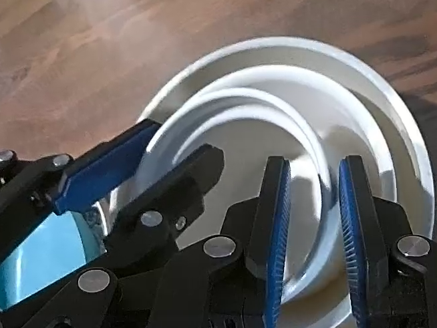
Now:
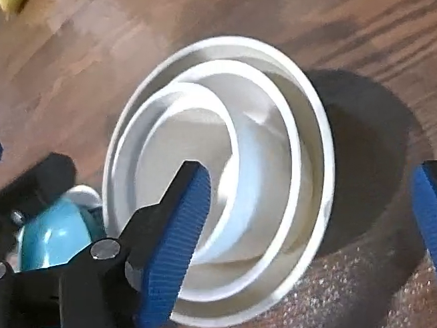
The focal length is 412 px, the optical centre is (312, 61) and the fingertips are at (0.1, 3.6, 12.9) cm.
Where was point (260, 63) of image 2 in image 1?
[338, 74]
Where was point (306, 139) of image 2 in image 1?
[396, 166]
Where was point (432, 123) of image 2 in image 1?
out of view
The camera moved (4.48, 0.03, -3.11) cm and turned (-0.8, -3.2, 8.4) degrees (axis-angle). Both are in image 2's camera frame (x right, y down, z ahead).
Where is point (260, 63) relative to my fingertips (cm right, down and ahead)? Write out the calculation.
Match in image 1: (338, 74)
Lens distortion: small
Without the rotation = (338, 74) rotated by (0.8, 3.2, -8.4) degrees = (362, 63)
Shift in x = 362 - 260 = 102 px
Pixels from centre = 362 - 312 = 50 px
Depth = (focal length × move right - pixels from centre × move ahead) / shift = (412 × 4.48 - 50 × (-3.11)) / 102 = (1845.76 - (-155.5)) / 102 = 2001.26 / 102 = 19.6 cm
Right of the camera = (x - centre x) × depth / focal length = (260 - 312) × 19.6 / 412 = -2.5 cm
Down from the camera = (y - centre y) × depth / focal length = (63 - 61) × 19.6 / 412 = 0.1 cm
Offset = (right, down, depth) - fingertips = (-2.5, 0.1, 19.6) - (0.1, 3.6, 12.9) = (-2.6, -3.5, 6.7) cm
Between the fingers? no
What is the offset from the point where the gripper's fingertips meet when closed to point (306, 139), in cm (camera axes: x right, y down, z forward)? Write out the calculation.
Match in image 1: (396, 166)
Lens distortion: small
Without the rotation = (396, 166) rotated by (0.8, 3.2, -8.4) degrees = (434, 146)
Shift in x = 434 - 306 = 128 px
Pixels from centre = 434 - 312 = 122 px
Depth = (focal length × move right - pixels from centre × move ahead) / shift = (412 × 4.48 - 122 × (-3.11)) / 128 = (1845.76 - (-379.42)) / 128 = 2225.18 / 128 = 17.4 cm
Right of the camera = (x - centre x) × depth / focal length = (306 - 312) × 17.4 / 412 = -0.3 cm
Down from the camera = (y - centre y) × depth / focal length = (139 - 61) × 17.4 / 412 = 3.3 cm
Offset = (right, down, depth) - fingertips = (-0.3, 3.3, 17.4) - (0.1, 3.6, 12.9) = (-0.4, -0.3, 4.5) cm
Between the fingers? no
